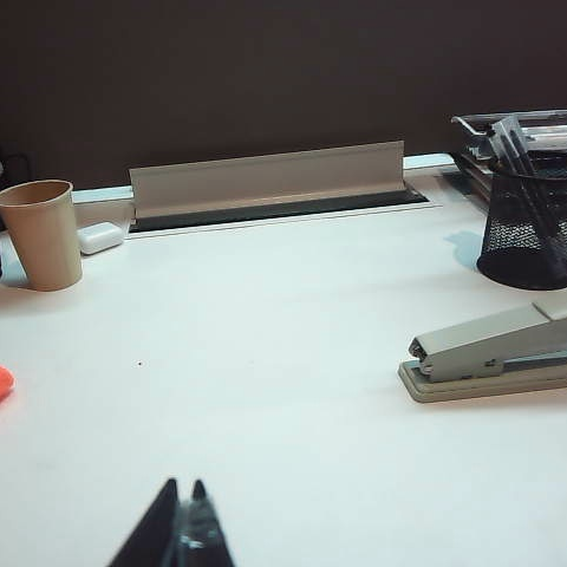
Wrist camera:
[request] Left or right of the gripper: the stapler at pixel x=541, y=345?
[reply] right
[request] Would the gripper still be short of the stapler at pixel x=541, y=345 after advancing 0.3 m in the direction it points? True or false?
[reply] false
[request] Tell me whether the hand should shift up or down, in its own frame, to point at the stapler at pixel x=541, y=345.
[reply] down
